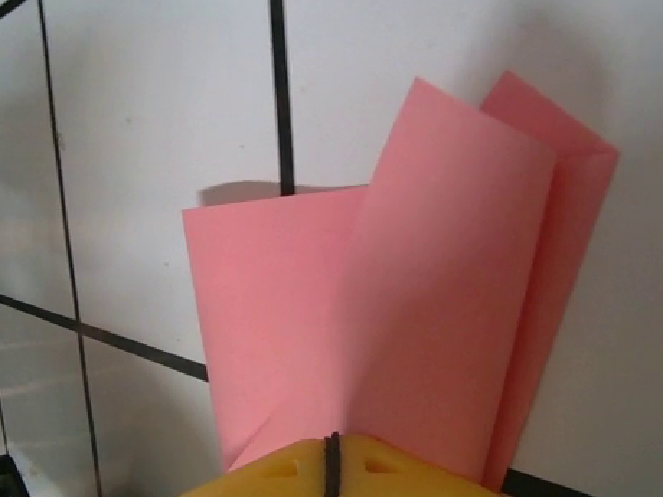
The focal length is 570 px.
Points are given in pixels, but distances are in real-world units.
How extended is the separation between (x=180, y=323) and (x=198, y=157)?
39mm

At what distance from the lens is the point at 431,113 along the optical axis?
7.6 cm

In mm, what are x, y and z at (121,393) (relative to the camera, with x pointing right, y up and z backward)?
(-59, -41, -158)

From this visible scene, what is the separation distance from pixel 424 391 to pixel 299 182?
0.040 meters

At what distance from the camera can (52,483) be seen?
0.212m

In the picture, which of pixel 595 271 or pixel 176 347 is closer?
pixel 595 271

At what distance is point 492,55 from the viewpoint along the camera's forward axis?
0.071 m

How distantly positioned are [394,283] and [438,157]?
0.063ft

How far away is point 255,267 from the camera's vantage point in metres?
0.106

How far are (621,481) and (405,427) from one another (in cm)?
3.0

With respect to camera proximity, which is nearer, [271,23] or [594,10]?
[594,10]

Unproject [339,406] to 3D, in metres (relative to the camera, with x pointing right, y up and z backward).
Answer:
(0.001, -0.026, -0.095)

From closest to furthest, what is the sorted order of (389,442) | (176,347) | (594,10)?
(594,10) → (389,442) → (176,347)

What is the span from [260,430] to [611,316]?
0.235ft

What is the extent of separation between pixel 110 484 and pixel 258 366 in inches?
3.85

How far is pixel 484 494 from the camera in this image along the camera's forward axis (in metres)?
0.070

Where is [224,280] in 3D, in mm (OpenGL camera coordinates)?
(-22, -6, -114)

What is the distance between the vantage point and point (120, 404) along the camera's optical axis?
0.159m

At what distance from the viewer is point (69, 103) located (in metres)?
0.155

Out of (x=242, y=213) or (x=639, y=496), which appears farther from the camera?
(x=242, y=213)

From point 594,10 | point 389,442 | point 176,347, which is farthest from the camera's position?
point 176,347

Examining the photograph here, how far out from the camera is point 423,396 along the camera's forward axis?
83 mm

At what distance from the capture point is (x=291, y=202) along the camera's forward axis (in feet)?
0.316
